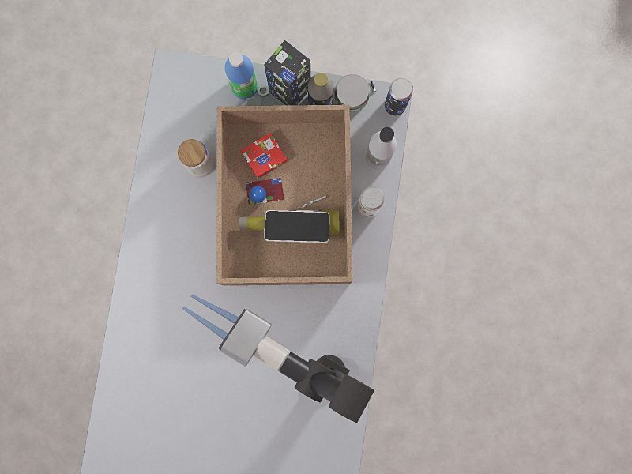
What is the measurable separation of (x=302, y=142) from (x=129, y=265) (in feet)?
1.665

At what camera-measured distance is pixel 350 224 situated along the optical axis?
65.49 inches

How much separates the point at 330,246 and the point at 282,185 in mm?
186

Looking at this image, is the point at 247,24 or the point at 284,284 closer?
the point at 284,284

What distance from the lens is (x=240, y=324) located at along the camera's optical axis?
1.461 m

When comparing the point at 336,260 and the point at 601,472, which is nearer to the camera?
the point at 336,260

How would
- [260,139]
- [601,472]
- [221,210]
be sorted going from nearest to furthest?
[221,210], [260,139], [601,472]

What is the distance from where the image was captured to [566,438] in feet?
8.556

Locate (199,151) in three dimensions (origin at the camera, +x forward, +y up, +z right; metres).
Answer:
(1.666, 0.191, -0.259)

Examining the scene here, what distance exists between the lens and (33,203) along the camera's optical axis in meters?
2.695

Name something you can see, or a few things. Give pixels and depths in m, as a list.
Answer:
- card (270,189): 1.789 m
- bottle (381,148): 1.633 m

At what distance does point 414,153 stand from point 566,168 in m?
0.551

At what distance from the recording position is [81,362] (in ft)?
8.644

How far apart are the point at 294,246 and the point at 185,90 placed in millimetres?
464

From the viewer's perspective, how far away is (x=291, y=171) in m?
1.795

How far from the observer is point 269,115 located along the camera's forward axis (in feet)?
5.694

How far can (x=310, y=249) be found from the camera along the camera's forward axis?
177.5 cm

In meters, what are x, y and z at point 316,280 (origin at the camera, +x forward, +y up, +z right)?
(1.650, -0.095, 0.001)
